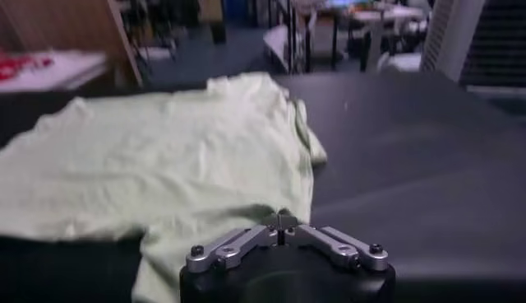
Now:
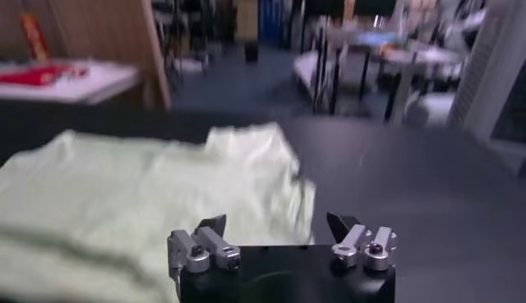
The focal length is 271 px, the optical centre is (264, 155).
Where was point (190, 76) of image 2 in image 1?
[159, 63]
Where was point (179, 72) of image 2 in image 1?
[146, 60]
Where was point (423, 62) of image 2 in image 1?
[391, 18]
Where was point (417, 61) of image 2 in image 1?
[386, 17]
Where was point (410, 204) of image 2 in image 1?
[394, 135]
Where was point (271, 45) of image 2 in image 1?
[238, 24]
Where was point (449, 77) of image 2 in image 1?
[417, 31]
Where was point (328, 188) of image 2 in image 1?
[317, 132]
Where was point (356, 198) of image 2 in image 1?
[344, 136]
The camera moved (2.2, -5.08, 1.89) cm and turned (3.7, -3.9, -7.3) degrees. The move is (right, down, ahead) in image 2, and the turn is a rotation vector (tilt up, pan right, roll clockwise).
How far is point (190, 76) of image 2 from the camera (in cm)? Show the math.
Same point in image 1: (159, 63)
Lens distortion: small
With the camera's turn undone = (159, 63) rotated by (-3.7, 3.9, 7.3) degrees = (192, 73)
Parallax in y = 73 - 76 = -3 px, too small to triangulate
Depth by eye ~ 417.3 cm
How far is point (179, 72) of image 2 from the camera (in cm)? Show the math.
Same point in image 1: (146, 60)
Lens distortion: small
With the camera's turn undone = (146, 60) rotated by (-3.7, 3.9, 7.3) degrees = (181, 69)
Parallax in y = 69 - 72 = -3 px, too small to triangulate
Depth by eye ~ 420.7 cm
